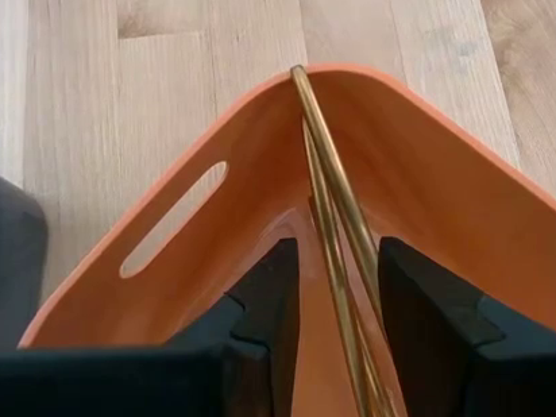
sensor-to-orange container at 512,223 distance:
14 cm.
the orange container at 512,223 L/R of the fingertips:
Right.
